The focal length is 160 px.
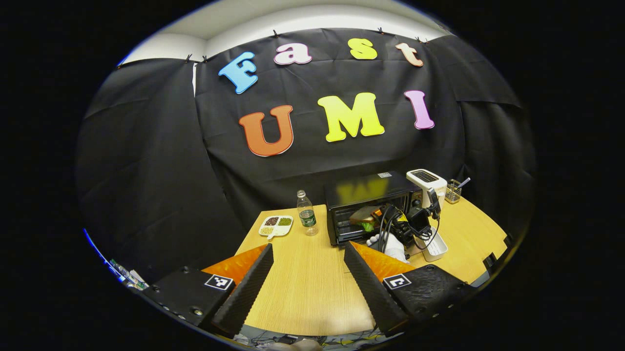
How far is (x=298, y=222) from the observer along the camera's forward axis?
743mm

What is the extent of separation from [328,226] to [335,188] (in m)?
0.175

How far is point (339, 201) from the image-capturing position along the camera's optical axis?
1.638 feet

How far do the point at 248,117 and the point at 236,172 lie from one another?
0.390m

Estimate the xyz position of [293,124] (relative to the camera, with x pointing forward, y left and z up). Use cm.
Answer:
(82.0, 9.5, 35.1)

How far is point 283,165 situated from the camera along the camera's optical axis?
35.28 inches

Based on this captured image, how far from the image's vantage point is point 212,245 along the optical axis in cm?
74.4

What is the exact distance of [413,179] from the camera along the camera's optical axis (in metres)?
0.585

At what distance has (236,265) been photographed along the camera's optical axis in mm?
93

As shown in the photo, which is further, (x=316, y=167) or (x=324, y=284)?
(x=316, y=167)

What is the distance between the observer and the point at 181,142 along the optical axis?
2.032 feet

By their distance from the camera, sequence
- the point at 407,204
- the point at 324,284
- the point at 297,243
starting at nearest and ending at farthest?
1. the point at 324,284
2. the point at 407,204
3. the point at 297,243

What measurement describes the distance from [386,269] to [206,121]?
1076mm

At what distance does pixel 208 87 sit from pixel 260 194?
36.05 inches

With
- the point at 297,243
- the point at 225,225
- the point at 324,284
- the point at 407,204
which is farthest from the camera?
the point at 225,225

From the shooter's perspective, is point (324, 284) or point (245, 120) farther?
point (245, 120)

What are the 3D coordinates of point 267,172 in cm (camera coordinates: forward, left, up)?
(90.8, 25.6, 4.6)

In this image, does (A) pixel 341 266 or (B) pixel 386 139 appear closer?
(A) pixel 341 266

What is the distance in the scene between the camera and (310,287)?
1.221 feet

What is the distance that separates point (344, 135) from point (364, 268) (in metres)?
0.842

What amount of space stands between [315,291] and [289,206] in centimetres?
66.5

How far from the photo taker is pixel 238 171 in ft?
2.927

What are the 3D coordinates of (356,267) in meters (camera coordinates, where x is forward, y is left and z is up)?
(0.107, -0.039, -0.085)
